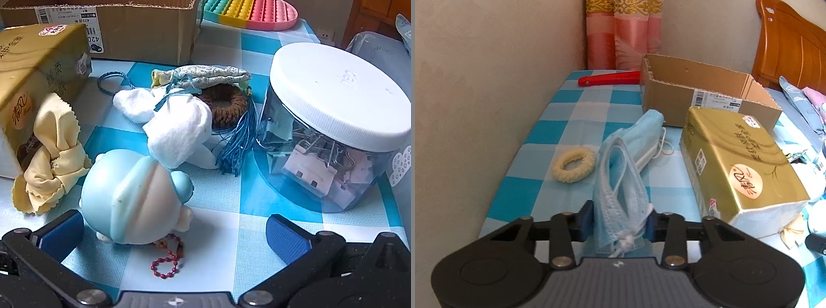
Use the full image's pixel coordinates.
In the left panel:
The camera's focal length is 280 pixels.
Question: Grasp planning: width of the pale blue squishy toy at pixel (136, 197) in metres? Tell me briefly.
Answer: Probably around 0.054m.

